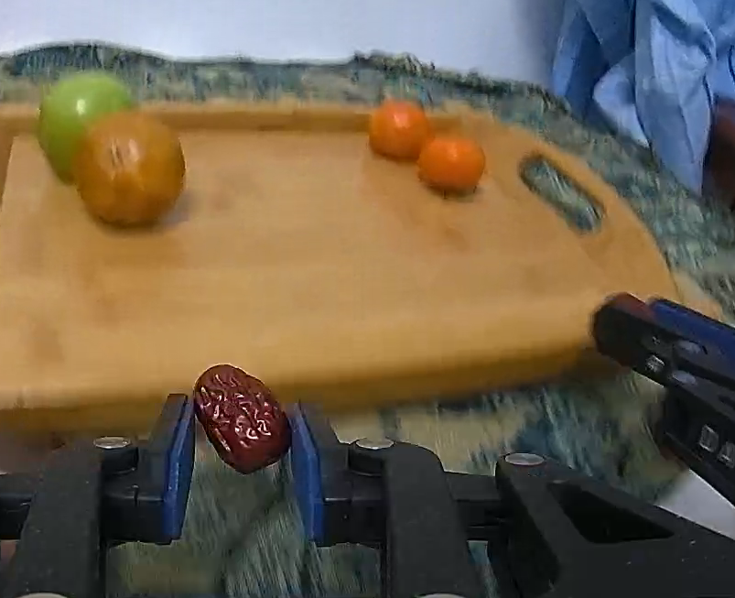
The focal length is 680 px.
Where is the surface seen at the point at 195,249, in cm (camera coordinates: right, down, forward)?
(-8.0, -2.3, 31.3)

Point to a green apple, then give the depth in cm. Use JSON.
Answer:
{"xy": [81, 120], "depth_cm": 31.7}

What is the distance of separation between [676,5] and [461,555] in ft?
2.505

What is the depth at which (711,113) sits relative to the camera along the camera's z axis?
71.9 cm

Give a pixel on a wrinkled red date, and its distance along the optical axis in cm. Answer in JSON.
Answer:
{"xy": [242, 418], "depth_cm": 13.6}

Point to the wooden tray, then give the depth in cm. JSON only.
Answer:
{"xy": [297, 303], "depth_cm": 29.3}

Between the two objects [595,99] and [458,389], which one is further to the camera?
[595,99]

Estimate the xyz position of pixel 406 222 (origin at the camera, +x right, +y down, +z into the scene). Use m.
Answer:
(0.022, -0.041, 0.371)

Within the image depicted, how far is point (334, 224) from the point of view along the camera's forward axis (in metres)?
0.354

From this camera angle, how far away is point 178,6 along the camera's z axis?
71.2cm

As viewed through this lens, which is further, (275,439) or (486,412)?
(486,412)

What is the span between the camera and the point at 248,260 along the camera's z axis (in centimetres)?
31.3

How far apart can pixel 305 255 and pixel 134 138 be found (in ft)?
0.322

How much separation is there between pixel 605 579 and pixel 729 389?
0.131 metres

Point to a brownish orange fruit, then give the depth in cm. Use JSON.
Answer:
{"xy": [129, 170], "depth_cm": 28.9}

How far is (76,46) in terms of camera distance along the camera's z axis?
0.574 meters

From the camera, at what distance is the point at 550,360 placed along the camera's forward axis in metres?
0.279

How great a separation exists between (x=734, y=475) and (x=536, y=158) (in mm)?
312

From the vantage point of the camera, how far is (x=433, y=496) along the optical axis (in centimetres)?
9.0

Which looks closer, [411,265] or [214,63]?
[411,265]

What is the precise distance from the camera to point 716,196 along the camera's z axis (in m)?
0.786
